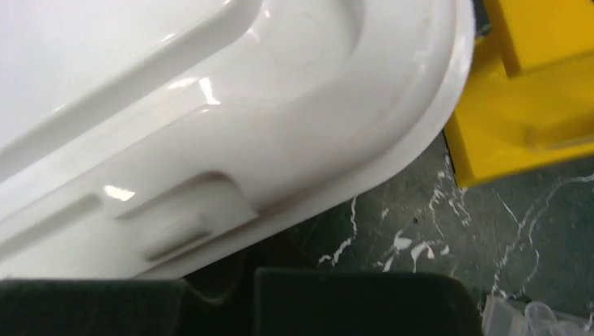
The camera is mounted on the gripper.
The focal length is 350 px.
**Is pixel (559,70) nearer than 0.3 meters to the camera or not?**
Yes

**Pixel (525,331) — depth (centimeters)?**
16.3 centimeters

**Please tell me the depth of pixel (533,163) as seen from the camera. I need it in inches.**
7.3 inches

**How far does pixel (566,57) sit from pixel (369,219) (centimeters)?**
12.3 centimeters

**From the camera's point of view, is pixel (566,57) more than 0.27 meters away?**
No

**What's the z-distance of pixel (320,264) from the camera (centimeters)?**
21.2 centimeters

